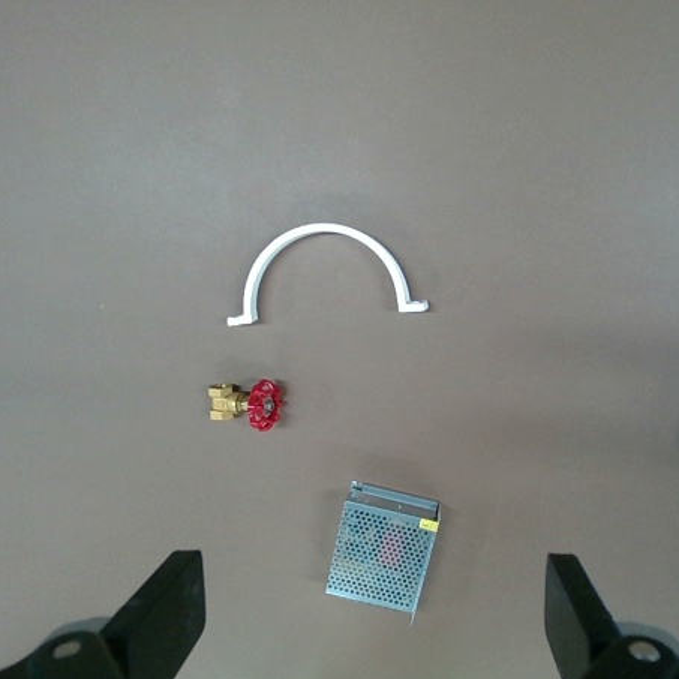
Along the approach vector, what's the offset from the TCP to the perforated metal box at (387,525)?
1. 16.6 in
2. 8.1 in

1.

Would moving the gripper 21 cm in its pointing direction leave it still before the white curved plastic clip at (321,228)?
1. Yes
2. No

1.

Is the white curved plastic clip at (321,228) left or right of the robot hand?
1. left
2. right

1.

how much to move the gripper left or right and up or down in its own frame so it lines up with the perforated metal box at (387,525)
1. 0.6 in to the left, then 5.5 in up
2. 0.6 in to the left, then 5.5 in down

2.

